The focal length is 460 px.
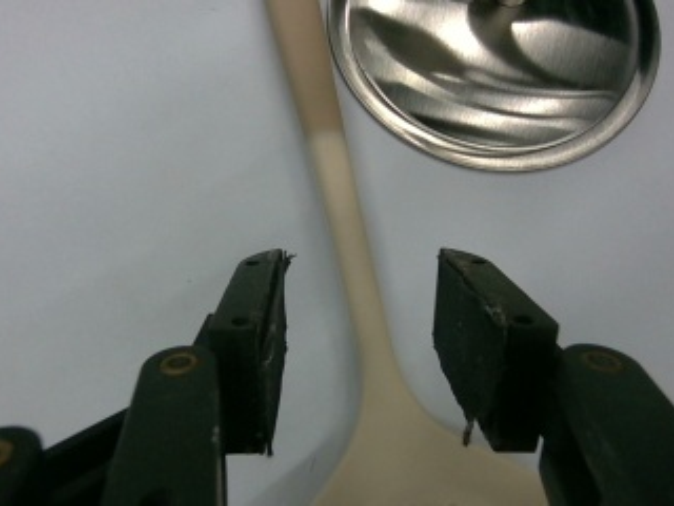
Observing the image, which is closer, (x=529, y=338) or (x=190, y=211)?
(x=529, y=338)

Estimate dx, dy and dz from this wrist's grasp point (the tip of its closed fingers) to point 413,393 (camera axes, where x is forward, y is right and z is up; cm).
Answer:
(5.7, 2.2, -4.5)

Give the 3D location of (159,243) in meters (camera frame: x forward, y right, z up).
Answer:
(0.183, -0.072, 0.004)

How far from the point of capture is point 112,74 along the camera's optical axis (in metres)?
0.202

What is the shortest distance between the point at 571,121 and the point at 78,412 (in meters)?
0.228

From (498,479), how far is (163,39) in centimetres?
22.8

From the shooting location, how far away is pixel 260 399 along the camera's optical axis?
0.240 ft

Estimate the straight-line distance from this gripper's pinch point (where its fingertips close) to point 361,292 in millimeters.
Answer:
63

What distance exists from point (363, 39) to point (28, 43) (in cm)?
15.4

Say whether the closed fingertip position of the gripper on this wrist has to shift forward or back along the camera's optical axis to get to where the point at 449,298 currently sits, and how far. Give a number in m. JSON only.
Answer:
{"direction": "back", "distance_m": 0.020}

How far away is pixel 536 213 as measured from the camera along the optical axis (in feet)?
0.620

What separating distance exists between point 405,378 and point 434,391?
1.2cm

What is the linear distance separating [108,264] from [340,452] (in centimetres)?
11.6

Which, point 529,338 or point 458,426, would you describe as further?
point 458,426

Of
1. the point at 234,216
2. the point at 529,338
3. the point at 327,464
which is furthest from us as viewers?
the point at 234,216

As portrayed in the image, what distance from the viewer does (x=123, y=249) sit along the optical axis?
0.597 ft

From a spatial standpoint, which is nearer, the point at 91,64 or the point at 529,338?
the point at 529,338

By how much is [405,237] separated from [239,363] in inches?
4.87

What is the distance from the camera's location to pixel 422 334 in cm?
17.6

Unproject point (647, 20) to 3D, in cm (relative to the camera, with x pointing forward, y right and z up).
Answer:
(21.0, 14.1, 10.6)

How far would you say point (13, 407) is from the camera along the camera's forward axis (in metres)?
0.167

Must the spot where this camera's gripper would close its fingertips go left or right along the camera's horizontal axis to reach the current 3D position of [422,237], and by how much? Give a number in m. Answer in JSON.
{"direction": "right", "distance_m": 0.028}

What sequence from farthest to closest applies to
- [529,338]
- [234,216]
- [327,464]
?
[234,216]
[327,464]
[529,338]

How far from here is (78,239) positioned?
0.183 meters

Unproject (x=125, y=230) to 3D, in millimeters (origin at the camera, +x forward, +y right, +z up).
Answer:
(184, -86, 9)

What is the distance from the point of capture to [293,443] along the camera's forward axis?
0.166m

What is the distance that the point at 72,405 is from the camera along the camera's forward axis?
0.167 meters
